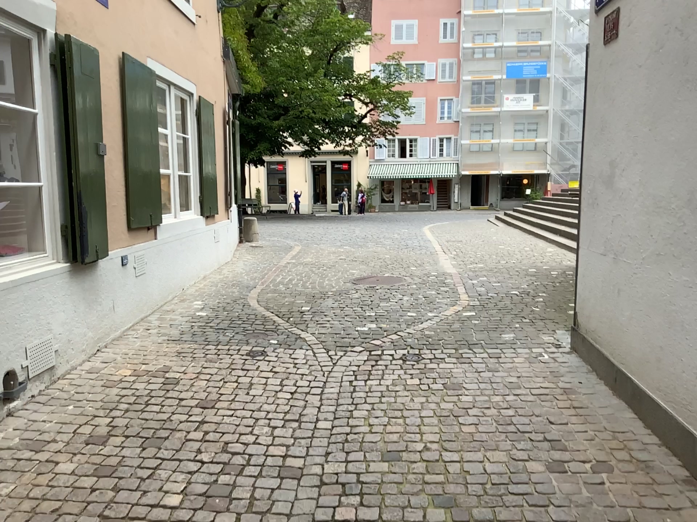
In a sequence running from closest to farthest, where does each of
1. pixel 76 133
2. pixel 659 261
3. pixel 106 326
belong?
1. pixel 659 261
2. pixel 76 133
3. pixel 106 326

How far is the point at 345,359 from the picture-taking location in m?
4.48

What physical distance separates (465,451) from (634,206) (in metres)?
1.71

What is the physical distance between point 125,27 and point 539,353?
4.36 metres

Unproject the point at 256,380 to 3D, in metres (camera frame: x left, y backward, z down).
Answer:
(0.60, -3.99, 0.82)

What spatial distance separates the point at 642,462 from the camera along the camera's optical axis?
109 inches

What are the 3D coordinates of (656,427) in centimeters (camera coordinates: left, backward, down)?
(-159, -294, 84)

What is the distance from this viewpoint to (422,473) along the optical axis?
273 centimetres

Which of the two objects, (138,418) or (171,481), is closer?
(171,481)

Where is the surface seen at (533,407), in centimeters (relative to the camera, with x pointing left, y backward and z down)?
(-113, -343, 87)

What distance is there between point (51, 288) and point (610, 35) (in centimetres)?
389

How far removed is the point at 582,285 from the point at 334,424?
2006 millimetres

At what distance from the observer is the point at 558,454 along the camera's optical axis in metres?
2.86

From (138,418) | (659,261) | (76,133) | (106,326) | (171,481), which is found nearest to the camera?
(171,481)

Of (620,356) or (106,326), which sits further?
(106,326)

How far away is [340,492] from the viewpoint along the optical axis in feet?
8.54

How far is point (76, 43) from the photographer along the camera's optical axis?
12.7 feet

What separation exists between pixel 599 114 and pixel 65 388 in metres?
3.90

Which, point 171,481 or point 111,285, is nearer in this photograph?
point 171,481

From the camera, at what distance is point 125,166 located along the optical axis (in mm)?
4898

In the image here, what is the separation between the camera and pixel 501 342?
15.6 feet

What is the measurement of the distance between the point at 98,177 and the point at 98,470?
2.19m

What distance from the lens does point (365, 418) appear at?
11.1ft
